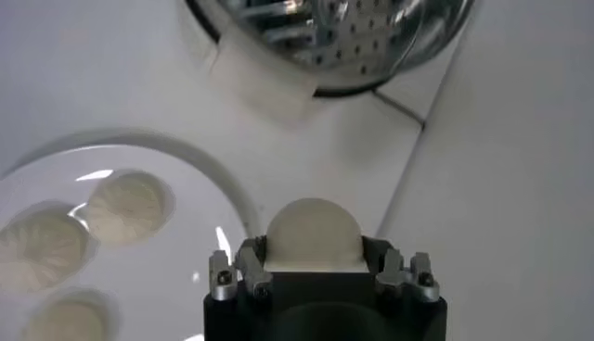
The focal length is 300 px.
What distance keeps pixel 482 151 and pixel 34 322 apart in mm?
718

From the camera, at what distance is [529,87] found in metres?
0.620

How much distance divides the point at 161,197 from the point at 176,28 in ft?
0.742

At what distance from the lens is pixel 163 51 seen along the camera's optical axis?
39.8 cm

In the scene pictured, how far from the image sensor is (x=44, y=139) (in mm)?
351

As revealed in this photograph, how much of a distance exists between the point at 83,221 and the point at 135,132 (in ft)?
0.402

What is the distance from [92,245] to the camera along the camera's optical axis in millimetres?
363

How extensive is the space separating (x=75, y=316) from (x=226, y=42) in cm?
35.2

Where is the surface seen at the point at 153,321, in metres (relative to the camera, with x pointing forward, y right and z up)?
(0.383, -0.187, -0.190)

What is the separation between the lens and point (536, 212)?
63.2 cm

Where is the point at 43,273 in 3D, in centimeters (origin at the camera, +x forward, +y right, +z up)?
(31.5, -26.9, -10.7)

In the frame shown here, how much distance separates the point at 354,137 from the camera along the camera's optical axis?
1.611 ft

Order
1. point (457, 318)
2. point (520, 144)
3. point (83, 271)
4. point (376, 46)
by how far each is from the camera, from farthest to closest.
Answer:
point (520, 144) → point (457, 318) → point (83, 271) → point (376, 46)

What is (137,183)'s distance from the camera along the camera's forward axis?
36.9cm

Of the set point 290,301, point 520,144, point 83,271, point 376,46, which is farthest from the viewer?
point 520,144

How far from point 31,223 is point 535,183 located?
2.737 feet

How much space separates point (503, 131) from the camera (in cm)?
59.8

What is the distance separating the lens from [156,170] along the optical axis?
1.219 feet

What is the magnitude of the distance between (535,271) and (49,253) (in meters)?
0.830

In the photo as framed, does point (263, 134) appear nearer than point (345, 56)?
No

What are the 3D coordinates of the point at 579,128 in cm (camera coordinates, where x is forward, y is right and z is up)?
(67.3, 62.3, 9.7)

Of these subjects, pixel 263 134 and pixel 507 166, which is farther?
pixel 507 166

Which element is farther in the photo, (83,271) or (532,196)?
(532,196)
